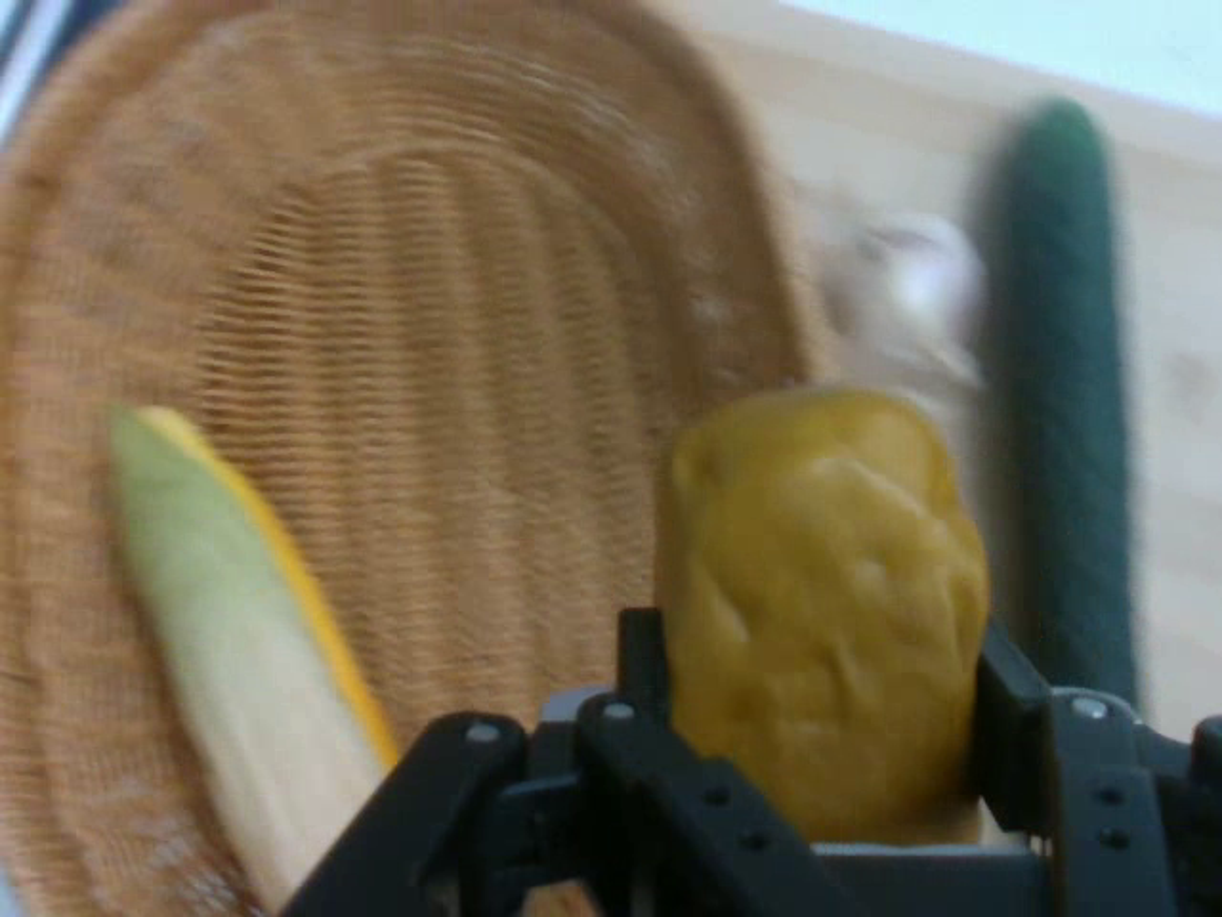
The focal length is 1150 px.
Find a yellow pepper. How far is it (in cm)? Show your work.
Pixel: (827, 591)
Endpoints: (661, 606), (986, 621)
Span in the image = √((986 − 661)² + (621 − 606)²) = 325 px
True span ≈ 4.4 cm
Distance from the camera = focal length × true span ÷ span in the image = 1150 × 4.4 ÷ 325 = 15.6 cm
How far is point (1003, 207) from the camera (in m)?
0.41
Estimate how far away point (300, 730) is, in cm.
33.8
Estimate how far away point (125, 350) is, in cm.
38.6
